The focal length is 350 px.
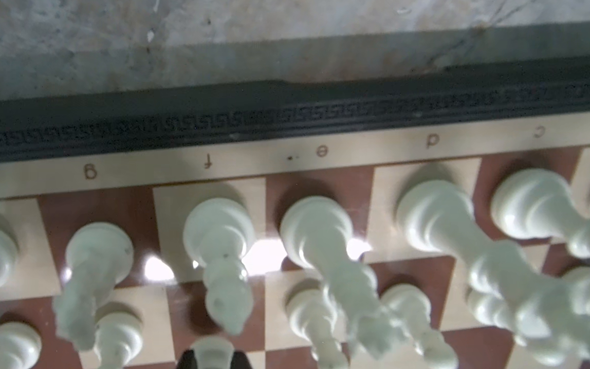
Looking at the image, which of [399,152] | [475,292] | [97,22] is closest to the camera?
[97,22]

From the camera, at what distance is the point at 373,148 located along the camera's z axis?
102 millimetres

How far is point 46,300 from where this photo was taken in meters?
0.092

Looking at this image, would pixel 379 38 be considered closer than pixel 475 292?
Yes

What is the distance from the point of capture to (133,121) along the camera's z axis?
0.080m

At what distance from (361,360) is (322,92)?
0.093 metres

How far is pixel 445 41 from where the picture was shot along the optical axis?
4.39 inches

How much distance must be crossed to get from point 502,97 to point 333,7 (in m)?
0.050

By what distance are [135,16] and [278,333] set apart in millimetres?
103

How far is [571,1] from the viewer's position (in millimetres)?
118

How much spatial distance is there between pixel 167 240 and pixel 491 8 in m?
0.110

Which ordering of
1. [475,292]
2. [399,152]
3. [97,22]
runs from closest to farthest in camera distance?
[97,22] < [399,152] < [475,292]

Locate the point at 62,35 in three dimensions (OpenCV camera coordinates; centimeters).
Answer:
(-6.1, -3.7, 7.9)

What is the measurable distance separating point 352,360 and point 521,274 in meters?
0.071

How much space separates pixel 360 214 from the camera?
11.0cm

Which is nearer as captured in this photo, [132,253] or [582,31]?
[132,253]

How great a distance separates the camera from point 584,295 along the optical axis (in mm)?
138

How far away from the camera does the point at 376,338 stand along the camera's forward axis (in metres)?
0.072

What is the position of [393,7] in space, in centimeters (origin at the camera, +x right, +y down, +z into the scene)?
(2.6, -4.6, 10.3)

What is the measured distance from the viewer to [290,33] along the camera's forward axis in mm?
97

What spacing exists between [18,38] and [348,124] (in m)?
0.090

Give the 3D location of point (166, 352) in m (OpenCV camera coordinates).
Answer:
(-0.043, 0.053, 0.112)
